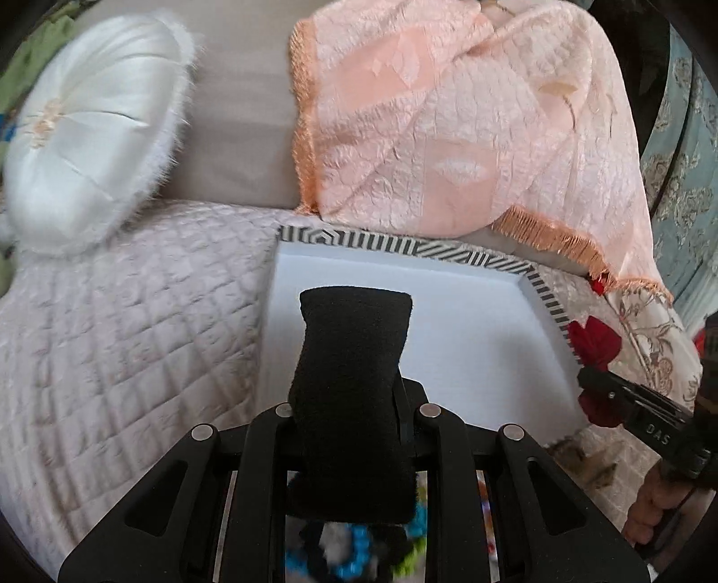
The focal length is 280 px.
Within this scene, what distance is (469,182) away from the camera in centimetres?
32.5

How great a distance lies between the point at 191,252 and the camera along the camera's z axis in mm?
265

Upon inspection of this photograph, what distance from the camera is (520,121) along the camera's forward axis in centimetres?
28.4

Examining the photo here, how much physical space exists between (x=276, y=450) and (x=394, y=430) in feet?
0.118

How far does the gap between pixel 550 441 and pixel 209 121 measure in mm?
555

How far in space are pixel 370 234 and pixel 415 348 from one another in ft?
0.405

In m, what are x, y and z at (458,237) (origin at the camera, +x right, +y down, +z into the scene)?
(0.150, -0.082, 0.376)

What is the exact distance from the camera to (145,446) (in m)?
0.124

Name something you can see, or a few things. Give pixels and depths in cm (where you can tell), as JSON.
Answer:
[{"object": "round white cushion", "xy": [94, 134]}, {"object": "striped box", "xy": [545, 295], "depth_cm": 29.8}, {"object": "quilted beige bedspread", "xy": [134, 350], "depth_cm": 17.1}, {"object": "peach fringed throw", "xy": [448, 125], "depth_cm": 29.7}, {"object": "red bow", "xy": [594, 343]}]

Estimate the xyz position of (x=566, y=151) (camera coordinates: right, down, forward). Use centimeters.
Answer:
(32.7, -22.0, 29.1)

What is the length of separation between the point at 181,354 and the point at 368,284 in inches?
7.27

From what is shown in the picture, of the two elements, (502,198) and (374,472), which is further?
(502,198)

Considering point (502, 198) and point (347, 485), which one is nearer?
point (347, 485)

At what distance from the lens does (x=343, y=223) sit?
0.363 metres

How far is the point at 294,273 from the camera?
263 mm

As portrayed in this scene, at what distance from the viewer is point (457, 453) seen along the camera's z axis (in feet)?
0.206

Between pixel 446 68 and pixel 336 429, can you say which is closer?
pixel 336 429

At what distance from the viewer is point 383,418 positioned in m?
0.080
